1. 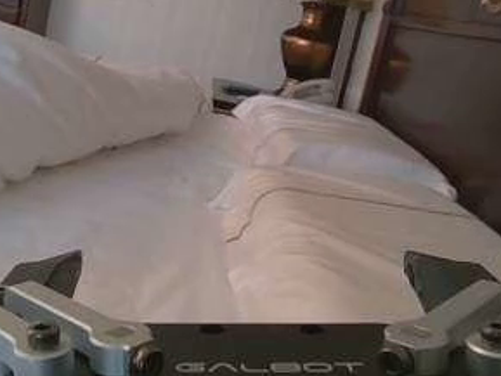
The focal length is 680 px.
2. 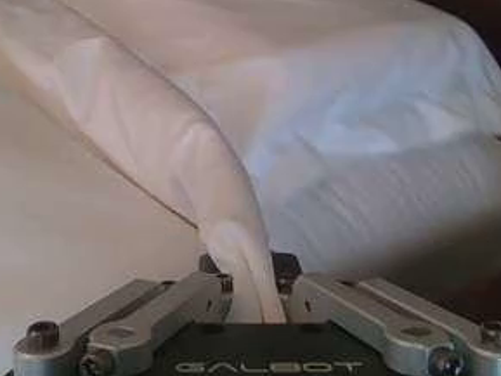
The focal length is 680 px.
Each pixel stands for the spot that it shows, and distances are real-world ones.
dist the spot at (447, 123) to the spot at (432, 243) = 12 centimeters.
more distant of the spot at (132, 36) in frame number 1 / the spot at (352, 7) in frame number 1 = The spot at (132, 36) in frame number 1.
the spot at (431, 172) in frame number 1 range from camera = 146 centimeters.
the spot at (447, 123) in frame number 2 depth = 69 centimeters.
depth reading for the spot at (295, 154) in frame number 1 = 142 centimeters.
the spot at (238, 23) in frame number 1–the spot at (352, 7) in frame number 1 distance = 143 centimeters.
